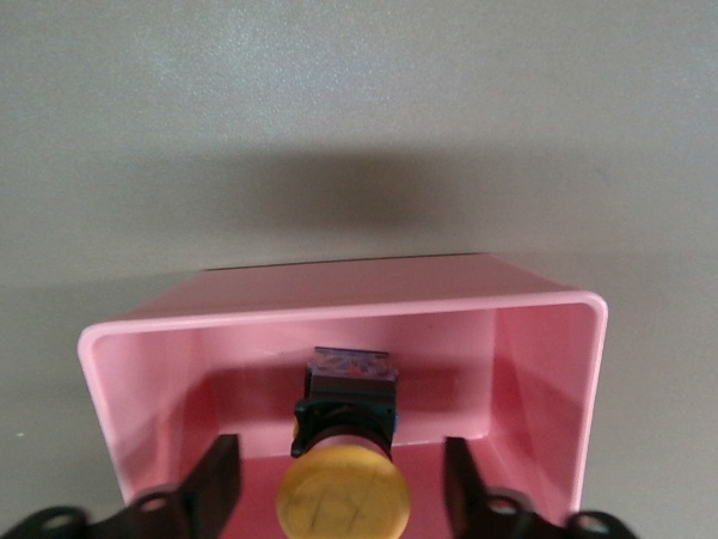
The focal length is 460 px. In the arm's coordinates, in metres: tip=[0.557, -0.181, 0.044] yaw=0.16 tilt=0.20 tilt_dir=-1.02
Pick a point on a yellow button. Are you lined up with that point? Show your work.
Yellow button: pixel (342, 496)
Where the gripper would land: (345, 457)
Gap right in the picture: about -0.001 m
Gap up in the picture: about 0.012 m, ignoring height (the point only appears below the landing spot because of the viewpoint)
Picture right, in the arm's axes = (cos(yaw), sin(yaw)) = (cos(0.16), sin(0.16)) = (0.987, 0.159)
Picture up, in the arm's axes = (-sin(yaw), cos(yaw)) = (-0.159, 0.987)
Move = gap right * picture right + gap up * picture up = -0.001 * (0.987, 0.159) + 0.012 * (-0.159, 0.987) = (-0.003, 0.012) m
New position = tip + move = (0.557, -0.181) + (-0.003, 0.012) = (0.554, -0.169) m
Distance to move = sqrt((-0.003)^2 + 0.012^2) = 0.012 m
Lined up (within 0.02 m)? 0.012 < 0.02, so yes
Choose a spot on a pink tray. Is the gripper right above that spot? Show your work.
Pink tray: pixel (493, 345)
Where the gripper would land: (345, 457)
Gap right in the picture: about 0.069 m
Gap up in the picture: about 0.018 m
Picture right, in the arm's axes = (cos(yaw), sin(yaw)) = (cos(0.16), sin(0.16)) = (0.987, 0.159)
Picture up, in the arm's axes = (-sin(yaw), cos(yaw)) = (-0.159, 0.987)
Move = gap right * picture right + gap up * picture up = 0.069 * (0.987, 0.159) + 0.018 * (-0.159, 0.987) = (0.065, 0.029) m
New position = tip + move = (0.557, -0.181) + (0.065, 0.029) = (0.622, -0.152) m
Distance to move = sqrt(0.065^2 + 0.029^2) = 0.071 m
Lined up (within 0.02 m)? 0.071 >= 0.02, so no
